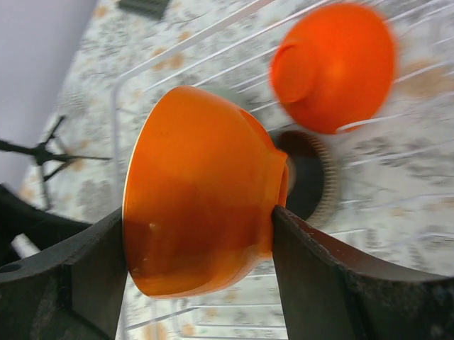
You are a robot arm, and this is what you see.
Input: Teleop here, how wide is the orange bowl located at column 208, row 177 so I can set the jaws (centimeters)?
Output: around 6.2 centimeters
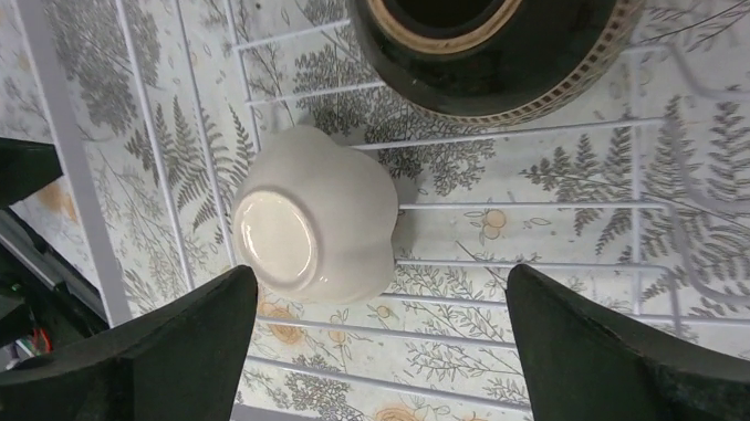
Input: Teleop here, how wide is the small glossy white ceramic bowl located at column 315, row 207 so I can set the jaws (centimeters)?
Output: around 8.0 centimeters
